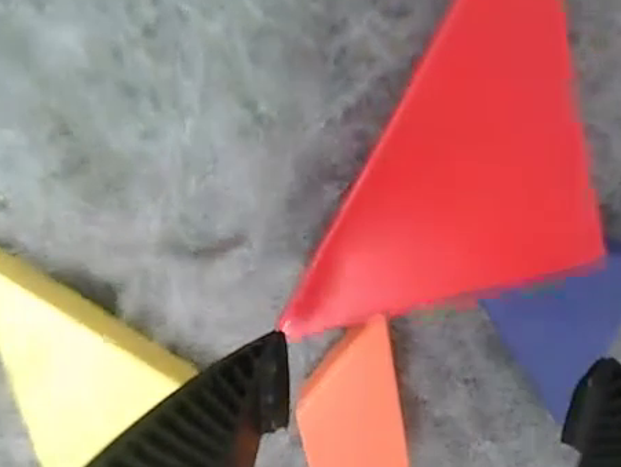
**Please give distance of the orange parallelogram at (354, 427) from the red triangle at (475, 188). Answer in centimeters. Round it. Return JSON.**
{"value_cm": 7}

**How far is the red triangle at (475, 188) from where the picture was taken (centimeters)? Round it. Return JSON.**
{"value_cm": 12}

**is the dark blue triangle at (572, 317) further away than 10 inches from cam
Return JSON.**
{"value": false}

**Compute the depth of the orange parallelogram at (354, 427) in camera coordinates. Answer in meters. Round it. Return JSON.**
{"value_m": 0.15}

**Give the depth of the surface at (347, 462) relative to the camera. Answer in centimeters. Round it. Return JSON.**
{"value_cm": 16}

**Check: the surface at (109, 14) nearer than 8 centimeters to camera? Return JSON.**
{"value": false}

